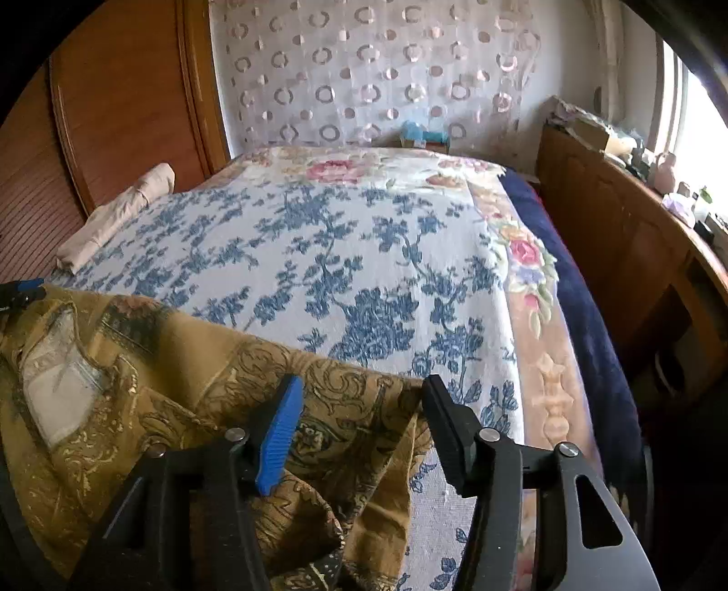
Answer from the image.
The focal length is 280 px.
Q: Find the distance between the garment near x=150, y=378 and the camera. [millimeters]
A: 122mm
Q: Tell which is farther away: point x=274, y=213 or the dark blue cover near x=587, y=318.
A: the dark blue cover near x=587, y=318
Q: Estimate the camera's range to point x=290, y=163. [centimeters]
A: 115.6cm
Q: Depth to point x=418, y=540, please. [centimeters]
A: 10.2cm
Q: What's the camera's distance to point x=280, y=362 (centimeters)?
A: 13.2cm
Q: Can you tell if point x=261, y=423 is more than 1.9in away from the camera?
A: yes
